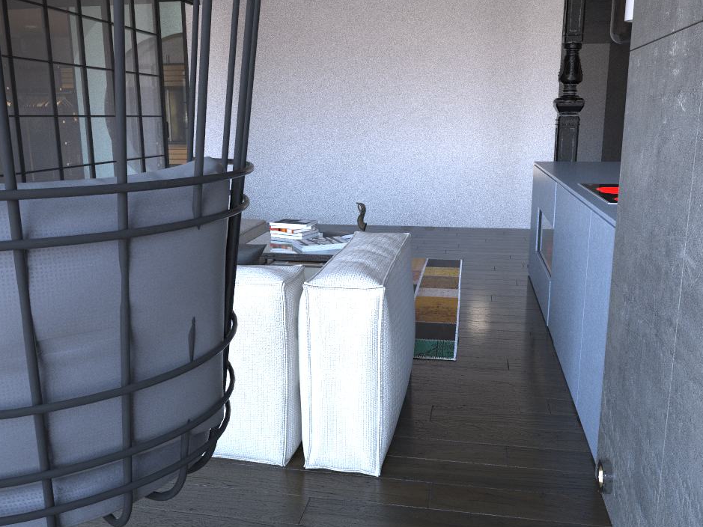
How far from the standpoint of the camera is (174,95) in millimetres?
7448

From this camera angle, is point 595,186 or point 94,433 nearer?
point 94,433

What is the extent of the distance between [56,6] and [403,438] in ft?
13.4

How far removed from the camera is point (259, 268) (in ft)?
7.43

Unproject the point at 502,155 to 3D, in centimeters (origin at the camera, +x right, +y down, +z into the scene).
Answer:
(157, -113, 694)

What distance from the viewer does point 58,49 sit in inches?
188

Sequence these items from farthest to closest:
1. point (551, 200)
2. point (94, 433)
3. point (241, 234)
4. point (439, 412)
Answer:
1. point (241, 234)
2. point (551, 200)
3. point (439, 412)
4. point (94, 433)

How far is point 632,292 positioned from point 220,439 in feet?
4.58

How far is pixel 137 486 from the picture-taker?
0.93 m

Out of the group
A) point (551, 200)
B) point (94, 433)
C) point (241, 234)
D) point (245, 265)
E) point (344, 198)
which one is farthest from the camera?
point (344, 198)

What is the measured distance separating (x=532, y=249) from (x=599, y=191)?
1.87 metres

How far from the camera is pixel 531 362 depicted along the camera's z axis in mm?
3219

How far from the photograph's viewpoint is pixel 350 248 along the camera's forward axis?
2.67m

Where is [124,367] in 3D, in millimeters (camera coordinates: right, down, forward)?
(-299, 137, 870)

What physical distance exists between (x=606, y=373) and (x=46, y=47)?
433 cm

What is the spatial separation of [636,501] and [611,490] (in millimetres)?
289

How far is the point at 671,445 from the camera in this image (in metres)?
1.40

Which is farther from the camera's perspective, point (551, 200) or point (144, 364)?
point (551, 200)

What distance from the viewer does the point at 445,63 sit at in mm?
6847

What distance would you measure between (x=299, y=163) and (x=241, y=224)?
240 centimetres

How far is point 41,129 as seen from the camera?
15.2 ft

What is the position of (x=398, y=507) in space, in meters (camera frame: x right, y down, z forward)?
(0.14, 0.74, 2.03)

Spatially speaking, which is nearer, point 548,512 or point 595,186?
point 548,512
